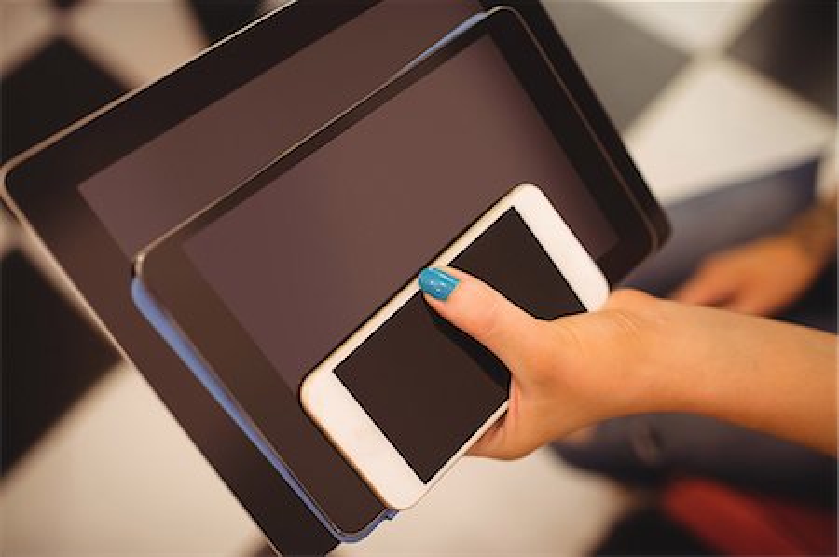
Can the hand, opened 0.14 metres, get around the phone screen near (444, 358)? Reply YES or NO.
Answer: YES
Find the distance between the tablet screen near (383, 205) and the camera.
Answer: approximately 0.428 metres
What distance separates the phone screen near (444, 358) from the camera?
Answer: approximately 0.430 metres
